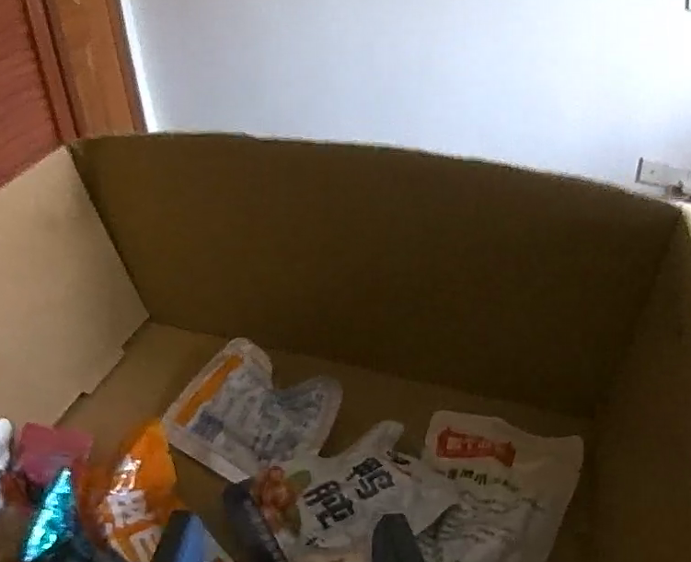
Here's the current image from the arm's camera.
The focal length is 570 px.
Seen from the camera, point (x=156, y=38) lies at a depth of 189.3 cm.
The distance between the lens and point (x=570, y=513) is 21.1 cm.
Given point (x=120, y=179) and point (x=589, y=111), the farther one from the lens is point (x=589, y=111).
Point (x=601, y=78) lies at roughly 155.4 cm from the camera.
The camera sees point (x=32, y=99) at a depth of 89.2 cm.
